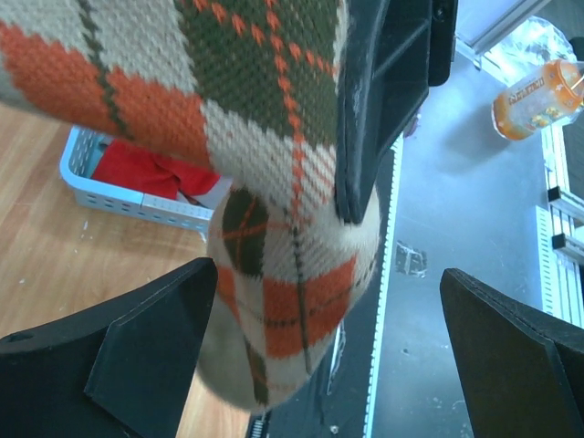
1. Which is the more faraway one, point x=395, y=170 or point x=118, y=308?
Of the pair point x=395, y=170 and point x=118, y=308, the one farther out is point x=395, y=170.
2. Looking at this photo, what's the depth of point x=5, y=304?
The camera sees point x=5, y=304 at a depth of 0.357 m.
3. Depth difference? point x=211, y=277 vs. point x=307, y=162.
Subtracting the depth of point x=307, y=162 from that of point x=211, y=277 gives 0.062 m.
